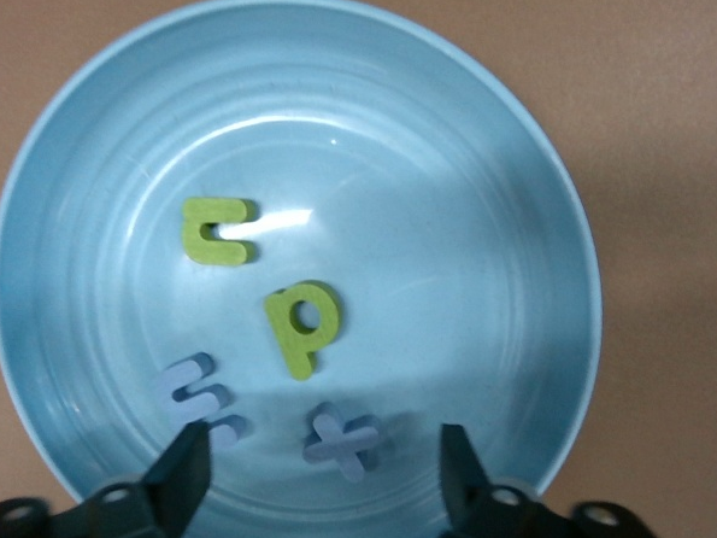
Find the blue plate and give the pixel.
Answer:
(446,227)

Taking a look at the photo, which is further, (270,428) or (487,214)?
(270,428)

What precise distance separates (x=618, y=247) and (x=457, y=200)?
0.057 metres

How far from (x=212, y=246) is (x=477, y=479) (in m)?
0.111

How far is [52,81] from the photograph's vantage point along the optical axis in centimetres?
17.4

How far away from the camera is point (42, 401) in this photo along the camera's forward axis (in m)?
0.166

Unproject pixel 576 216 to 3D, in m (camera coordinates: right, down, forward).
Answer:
(0.062, -0.015, 0.133)

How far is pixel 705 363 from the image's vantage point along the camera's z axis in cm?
16.0

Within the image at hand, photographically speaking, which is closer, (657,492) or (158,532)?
(158,532)

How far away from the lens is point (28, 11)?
0.171 m

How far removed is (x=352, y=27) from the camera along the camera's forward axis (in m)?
0.137

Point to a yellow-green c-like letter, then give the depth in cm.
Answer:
(197, 234), 16.2 cm

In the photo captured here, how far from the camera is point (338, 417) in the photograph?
17.1cm

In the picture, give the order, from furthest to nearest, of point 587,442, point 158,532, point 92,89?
point 587,442 > point 92,89 > point 158,532

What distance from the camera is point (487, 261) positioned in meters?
0.158

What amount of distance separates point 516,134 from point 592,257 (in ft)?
0.136

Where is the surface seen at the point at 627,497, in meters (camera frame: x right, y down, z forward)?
(0.098, 0.084, 0.169)

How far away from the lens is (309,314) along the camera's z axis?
16.8 cm

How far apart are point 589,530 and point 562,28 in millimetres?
144
